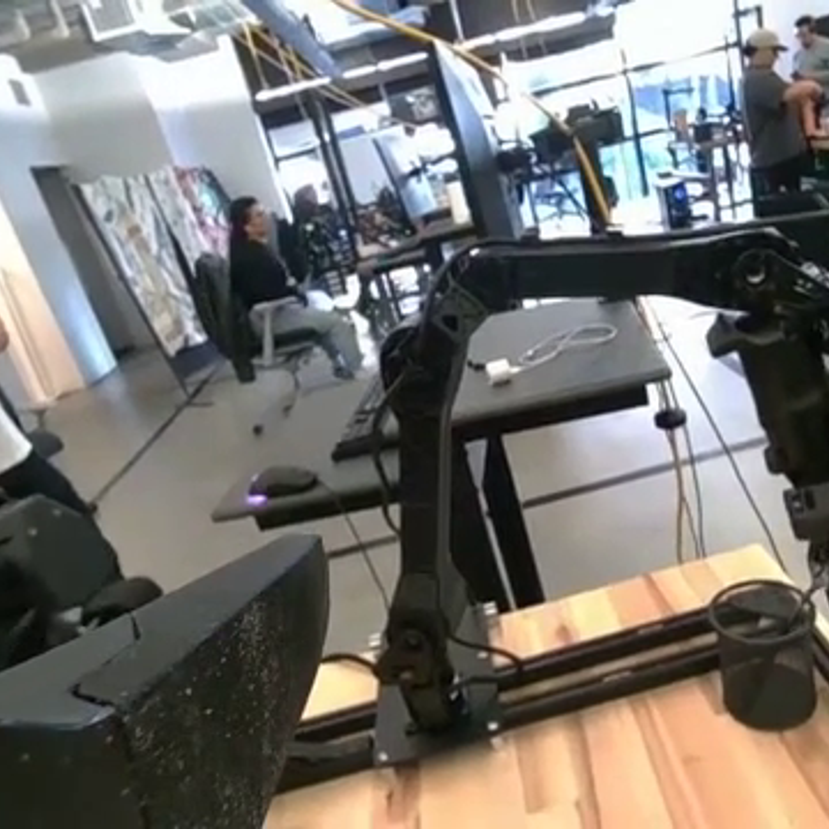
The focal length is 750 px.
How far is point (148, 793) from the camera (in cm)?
6.4
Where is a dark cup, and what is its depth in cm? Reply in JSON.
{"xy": [763, 613], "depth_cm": 70.9}
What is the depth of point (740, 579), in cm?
86.5
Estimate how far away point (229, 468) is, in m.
4.058
